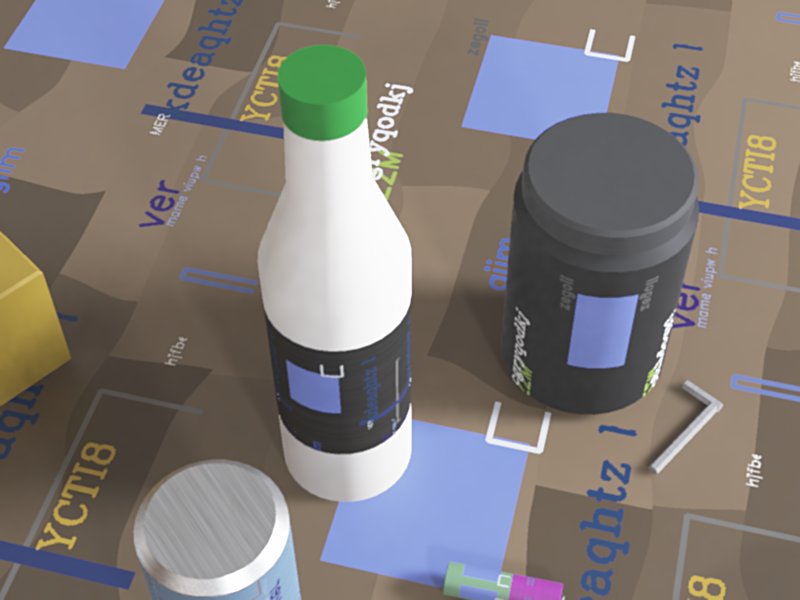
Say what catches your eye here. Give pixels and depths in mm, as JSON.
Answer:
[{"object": "hex key", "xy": [690, 429], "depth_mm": 631}, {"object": "jar", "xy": [597, 260], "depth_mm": 554}]

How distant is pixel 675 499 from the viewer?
61.3 centimetres

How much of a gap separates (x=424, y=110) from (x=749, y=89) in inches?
7.54

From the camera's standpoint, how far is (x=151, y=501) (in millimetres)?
460

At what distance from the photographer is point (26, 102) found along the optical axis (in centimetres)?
78.4

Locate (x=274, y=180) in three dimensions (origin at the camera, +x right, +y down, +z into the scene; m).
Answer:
(-0.069, -0.066, 0.742)

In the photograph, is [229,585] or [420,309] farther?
[420,309]

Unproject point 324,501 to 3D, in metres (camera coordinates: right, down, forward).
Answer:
(-0.035, 0.092, 0.614)

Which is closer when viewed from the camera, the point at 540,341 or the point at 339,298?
the point at 339,298

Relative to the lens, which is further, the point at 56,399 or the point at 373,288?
the point at 56,399

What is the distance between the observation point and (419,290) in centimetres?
69.2

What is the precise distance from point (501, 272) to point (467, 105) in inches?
5.03

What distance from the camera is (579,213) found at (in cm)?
54.8

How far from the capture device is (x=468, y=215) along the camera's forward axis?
0.725 meters

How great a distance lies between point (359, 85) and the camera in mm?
449

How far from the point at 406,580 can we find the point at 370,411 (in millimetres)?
82

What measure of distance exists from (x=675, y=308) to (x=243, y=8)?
36.9 cm

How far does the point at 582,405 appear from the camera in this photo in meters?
0.630
